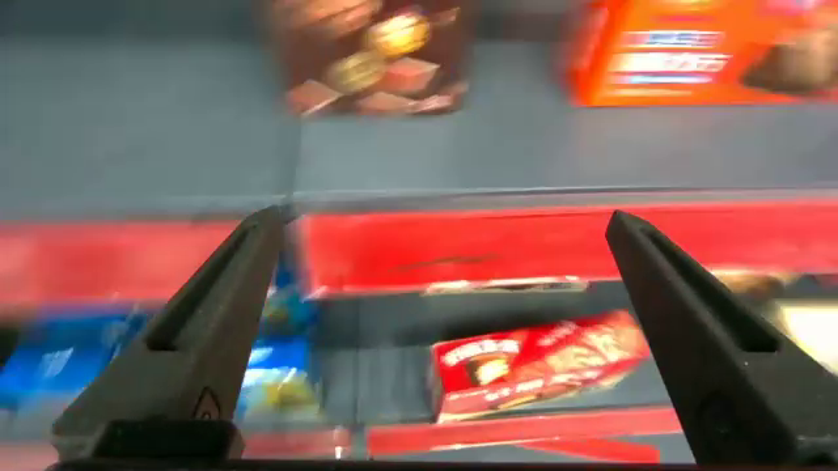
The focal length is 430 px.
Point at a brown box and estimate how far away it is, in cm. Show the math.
Position in the image: (373, 51)
Edge pixels: (280, 58), (464, 58)
Size in the image = 464 - 280 = 184 px
Actual size: about 8.8 cm
Distance = focal length * actual size / size in the image = 430 * 8.8 / 184 = 20.6 cm
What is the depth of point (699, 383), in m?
0.084
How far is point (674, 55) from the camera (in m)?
0.214
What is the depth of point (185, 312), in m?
0.083
